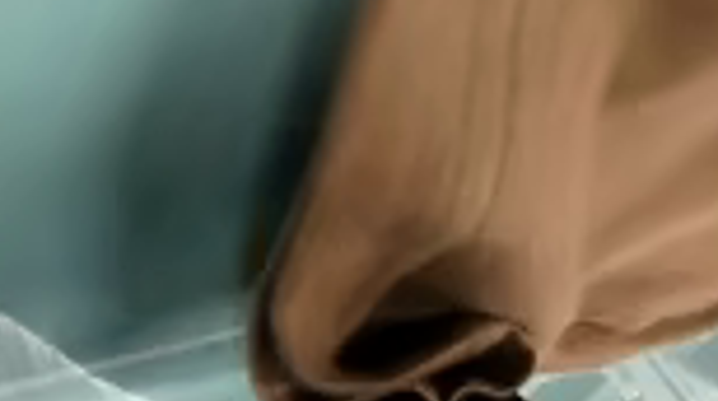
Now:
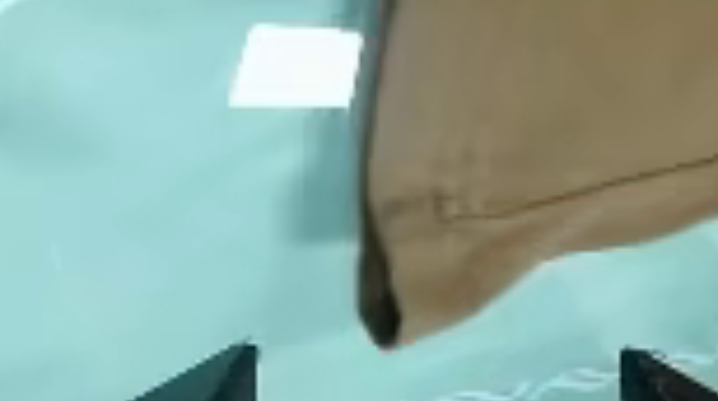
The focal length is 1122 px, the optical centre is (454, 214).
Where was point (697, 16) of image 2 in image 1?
[650, 281]
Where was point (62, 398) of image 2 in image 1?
out of view
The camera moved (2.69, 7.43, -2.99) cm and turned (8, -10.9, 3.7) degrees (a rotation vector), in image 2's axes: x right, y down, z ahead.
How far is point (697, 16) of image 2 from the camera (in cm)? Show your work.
In image 1: (650, 281)
Lens distortion: small
Without the rotation = (650, 281) rotated by (-8, 10.9, -3.7) degrees = (896, 428)
Parallax in y = 428 - 16 = 412 px
Pixels from centre = 428 - 214 = 214 px
Depth = (focal length × move down - pixels from centre × move ahead) / parallax = (1122 × 7.43 - 214 × (-2.99)) / 412 = (8336.46 - (-639.86)) / 412 = 8976.32 / 412 = 21.8 cm
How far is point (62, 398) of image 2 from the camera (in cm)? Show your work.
In image 1: out of view, so can't triangulate
Depth ≈ 20.6 cm
